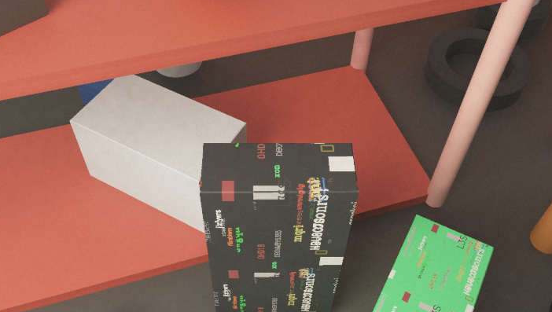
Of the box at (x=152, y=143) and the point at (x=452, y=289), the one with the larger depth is the box at (x=152, y=143).
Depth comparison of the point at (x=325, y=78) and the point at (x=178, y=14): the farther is the point at (x=325, y=78).
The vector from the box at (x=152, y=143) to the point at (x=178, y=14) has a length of 157 millimeters.
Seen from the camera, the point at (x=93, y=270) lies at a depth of 474 millimeters.
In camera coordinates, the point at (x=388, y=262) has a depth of 499 millimeters.
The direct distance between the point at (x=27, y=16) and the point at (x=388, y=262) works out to 345 millimeters.
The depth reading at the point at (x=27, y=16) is 316 millimeters.
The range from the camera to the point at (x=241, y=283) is 411 millimeters.
